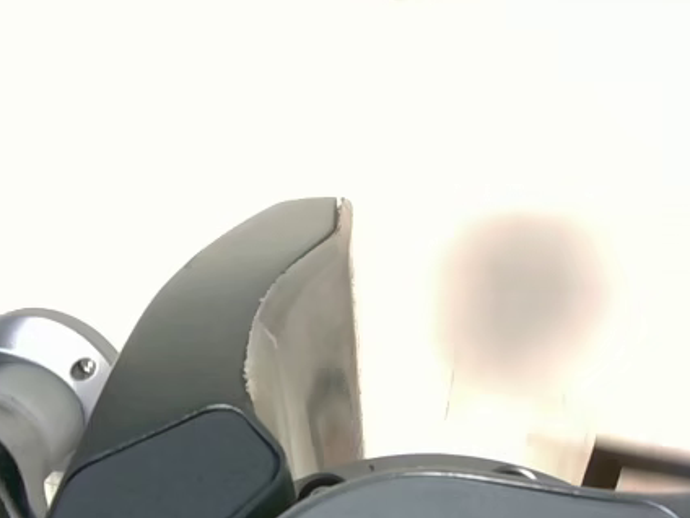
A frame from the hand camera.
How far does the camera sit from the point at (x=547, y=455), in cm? 34.2 cm.
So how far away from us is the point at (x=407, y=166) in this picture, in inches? 11.9 in from the camera.
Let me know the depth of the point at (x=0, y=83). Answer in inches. Estimated at 12.6 in.
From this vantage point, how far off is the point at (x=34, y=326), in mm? 351 mm.
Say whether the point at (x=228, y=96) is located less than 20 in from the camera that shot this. Yes
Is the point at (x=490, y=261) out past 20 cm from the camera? Yes
